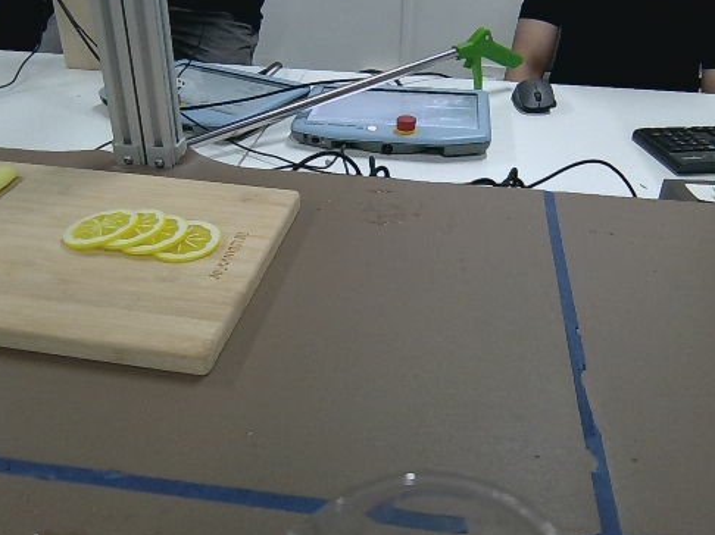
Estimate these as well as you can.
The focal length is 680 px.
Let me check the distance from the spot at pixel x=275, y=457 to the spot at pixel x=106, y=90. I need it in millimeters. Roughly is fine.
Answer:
about 428 millimeters
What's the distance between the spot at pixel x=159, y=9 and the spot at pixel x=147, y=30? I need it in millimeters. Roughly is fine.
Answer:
about 21 millimeters
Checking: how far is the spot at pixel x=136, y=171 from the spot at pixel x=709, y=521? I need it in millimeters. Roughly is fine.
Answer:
about 558 millimeters
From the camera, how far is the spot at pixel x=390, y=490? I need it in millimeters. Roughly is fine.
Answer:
about 360 millimeters
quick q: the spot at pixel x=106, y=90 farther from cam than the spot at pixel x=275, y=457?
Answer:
yes
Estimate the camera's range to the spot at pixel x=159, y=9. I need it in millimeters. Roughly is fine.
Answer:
about 607 millimeters
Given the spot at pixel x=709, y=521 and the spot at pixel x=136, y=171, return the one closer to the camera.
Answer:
the spot at pixel x=709, y=521
